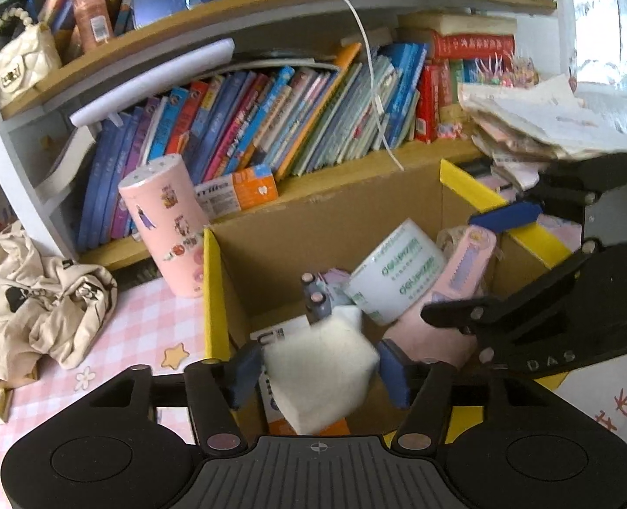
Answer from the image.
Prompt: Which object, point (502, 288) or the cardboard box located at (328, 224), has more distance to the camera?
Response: The cardboard box located at (328, 224).

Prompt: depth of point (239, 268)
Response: 30.1 centimetres.

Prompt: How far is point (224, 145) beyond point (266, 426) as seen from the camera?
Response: 24.7 centimetres.

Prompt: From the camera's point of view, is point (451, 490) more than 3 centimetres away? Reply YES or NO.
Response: YES.

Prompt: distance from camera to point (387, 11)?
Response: 48.2 centimetres.

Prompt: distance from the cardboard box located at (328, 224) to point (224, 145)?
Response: 24.7 centimetres.

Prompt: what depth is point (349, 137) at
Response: 49.3 centimetres.

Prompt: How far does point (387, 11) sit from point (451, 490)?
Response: 68.1 centimetres.

